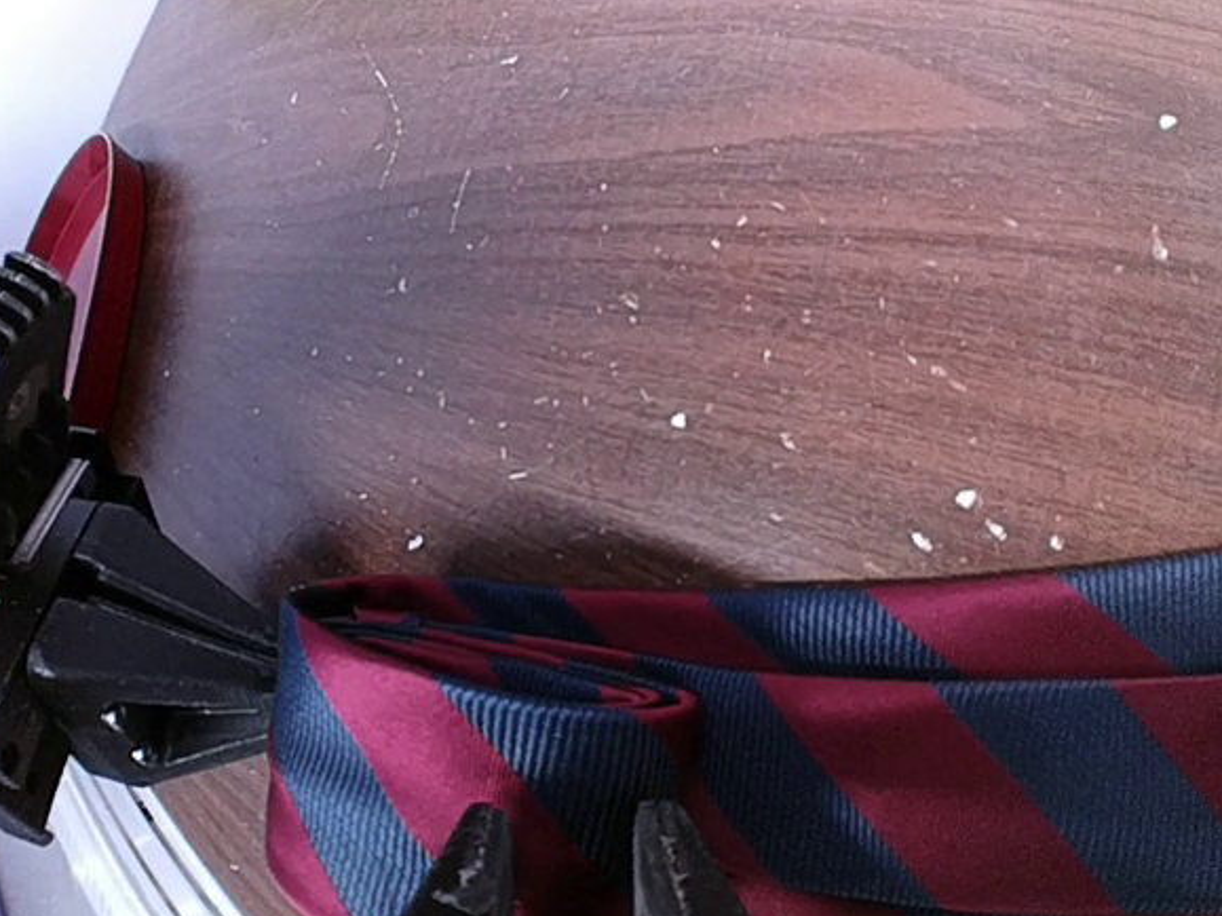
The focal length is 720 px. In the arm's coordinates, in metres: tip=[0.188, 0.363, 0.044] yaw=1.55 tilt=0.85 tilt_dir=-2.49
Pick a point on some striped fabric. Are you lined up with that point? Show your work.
Striped fabric: pixel (961, 765)
Where the gripper would land, going straight down: (571, 834)
Offset right in the image ≈ 0.051 m
Offset up in the image ≈ 0.006 m
Image right, in the arm's axes = (cos(yaw), sin(yaw)) = (cos(1.55), sin(1.55)) = (0.021, 1.000)
Image up, in the arm's axes = (-sin(yaw), cos(yaw)) = (-1.000, 0.021)
Move = offset right × image right + offset up × image up = 0.051 × (0.021, 1.000) + 0.006 × (-1.000, 0.021) = (-0.005, 0.051) m
Goal = tip + move = (0.188, 0.363) + (-0.005, 0.051) = (0.183, 0.414) m
Distance to move = √((-0.005)² + 0.051²) = 0.051 m
Lined up (within 0.02 m)? 0.051 ≥ 0.02, so no
